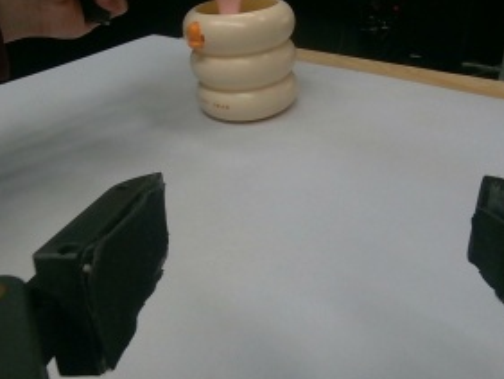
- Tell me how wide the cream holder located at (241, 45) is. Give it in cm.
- About 9.6 cm across.
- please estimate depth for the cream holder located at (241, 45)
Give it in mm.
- Around 329 mm.
